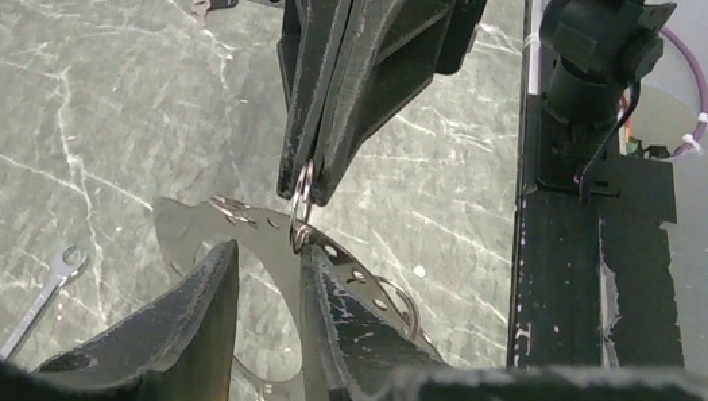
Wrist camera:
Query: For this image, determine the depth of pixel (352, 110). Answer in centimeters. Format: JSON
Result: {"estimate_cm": 13.9}
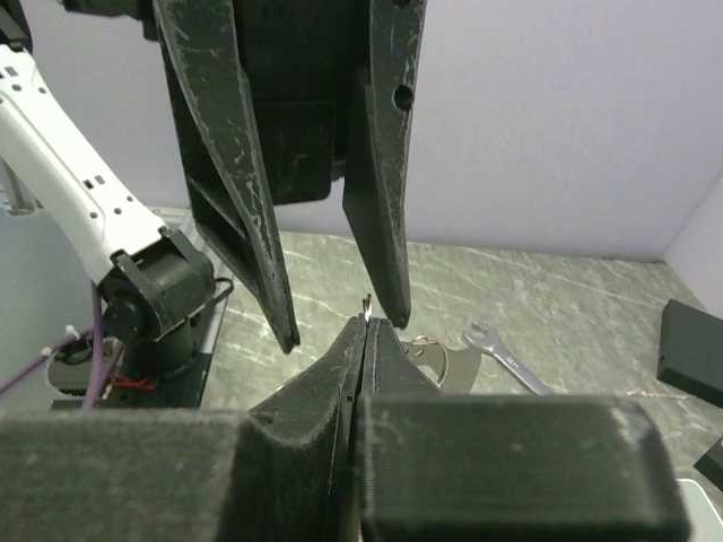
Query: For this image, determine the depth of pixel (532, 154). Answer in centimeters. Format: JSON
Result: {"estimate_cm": 69.8}
